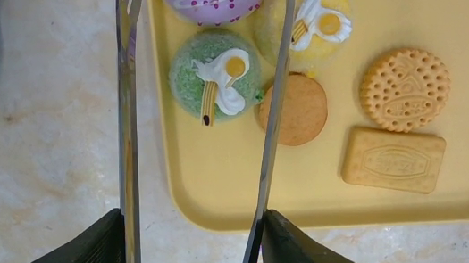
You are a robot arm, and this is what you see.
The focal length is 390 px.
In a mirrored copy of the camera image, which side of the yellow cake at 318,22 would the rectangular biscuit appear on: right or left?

left

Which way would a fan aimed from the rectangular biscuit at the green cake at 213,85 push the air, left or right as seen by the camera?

left

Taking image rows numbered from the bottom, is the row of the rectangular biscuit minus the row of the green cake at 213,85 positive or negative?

negative

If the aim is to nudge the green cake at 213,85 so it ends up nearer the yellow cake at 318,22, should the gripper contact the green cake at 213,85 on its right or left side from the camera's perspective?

left

